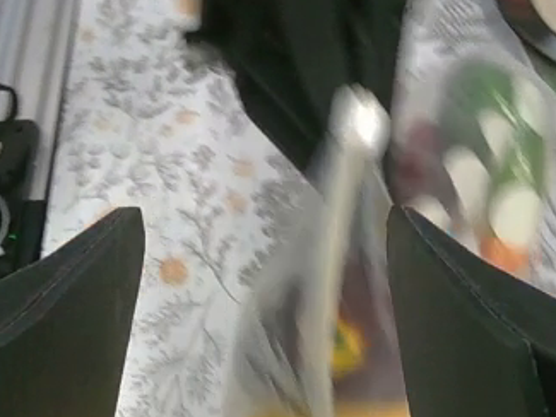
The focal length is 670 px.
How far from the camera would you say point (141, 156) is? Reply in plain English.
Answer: Maybe 20.8 inches.
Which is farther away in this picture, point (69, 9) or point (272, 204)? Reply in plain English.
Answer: That would be point (69, 9).
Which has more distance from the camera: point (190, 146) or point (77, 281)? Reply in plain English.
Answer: point (190, 146)
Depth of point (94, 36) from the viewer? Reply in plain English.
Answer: Maybe 22.9 inches.
